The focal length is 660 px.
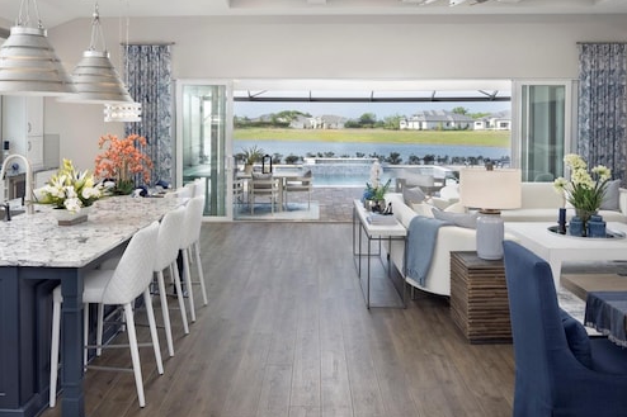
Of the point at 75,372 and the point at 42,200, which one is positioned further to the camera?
the point at 42,200

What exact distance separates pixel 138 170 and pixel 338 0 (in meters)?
4.43

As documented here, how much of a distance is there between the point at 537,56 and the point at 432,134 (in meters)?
14.4

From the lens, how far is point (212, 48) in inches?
391

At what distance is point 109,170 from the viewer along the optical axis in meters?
5.92

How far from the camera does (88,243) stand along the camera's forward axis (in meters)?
3.40

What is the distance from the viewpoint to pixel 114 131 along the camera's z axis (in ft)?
32.9

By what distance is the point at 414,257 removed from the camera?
532 centimetres

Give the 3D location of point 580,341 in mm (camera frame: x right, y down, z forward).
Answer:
(1074, 535, 2646)

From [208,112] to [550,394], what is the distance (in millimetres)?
8316

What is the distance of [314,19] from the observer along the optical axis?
977cm

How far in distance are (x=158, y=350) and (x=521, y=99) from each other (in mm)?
7644

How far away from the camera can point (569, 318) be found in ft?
8.89

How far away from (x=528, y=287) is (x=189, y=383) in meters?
2.00

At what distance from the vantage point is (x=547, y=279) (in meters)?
2.52

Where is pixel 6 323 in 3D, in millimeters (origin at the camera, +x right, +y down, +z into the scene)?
(-1405, 529, 3054)

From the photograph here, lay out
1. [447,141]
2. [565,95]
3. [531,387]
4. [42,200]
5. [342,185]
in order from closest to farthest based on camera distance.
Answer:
[531,387], [42,200], [565,95], [342,185], [447,141]

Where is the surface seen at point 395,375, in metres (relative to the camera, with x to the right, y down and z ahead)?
(0.47, 0.96, 3.80)

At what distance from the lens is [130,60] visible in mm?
9804

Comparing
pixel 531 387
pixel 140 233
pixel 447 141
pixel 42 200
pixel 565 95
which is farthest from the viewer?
pixel 447 141

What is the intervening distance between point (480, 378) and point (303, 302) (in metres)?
2.03

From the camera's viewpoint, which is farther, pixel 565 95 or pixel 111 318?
pixel 565 95

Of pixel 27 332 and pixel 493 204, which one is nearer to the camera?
pixel 27 332
